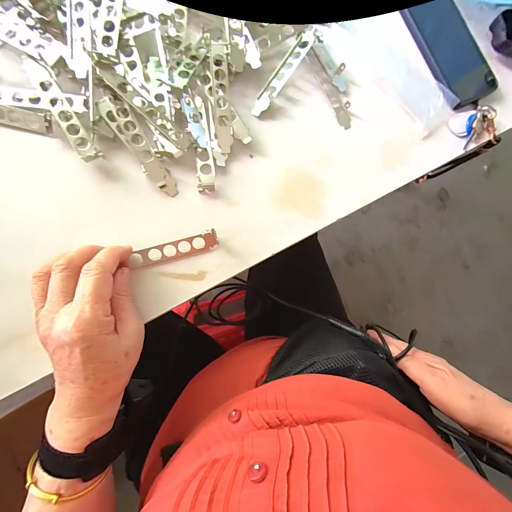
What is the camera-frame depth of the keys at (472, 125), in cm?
34.4
